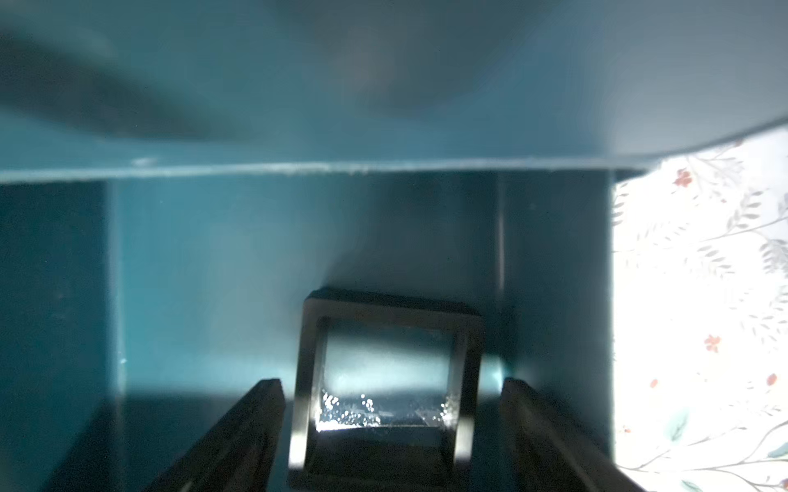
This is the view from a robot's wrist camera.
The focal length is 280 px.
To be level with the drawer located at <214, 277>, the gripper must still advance 1.6 inches.
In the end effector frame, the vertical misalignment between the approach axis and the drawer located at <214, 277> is 0.7 inches up.
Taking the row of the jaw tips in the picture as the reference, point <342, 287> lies above it.
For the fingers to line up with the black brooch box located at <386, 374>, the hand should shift 0.1 inches left.
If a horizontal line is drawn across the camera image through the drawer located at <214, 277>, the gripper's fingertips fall below it.
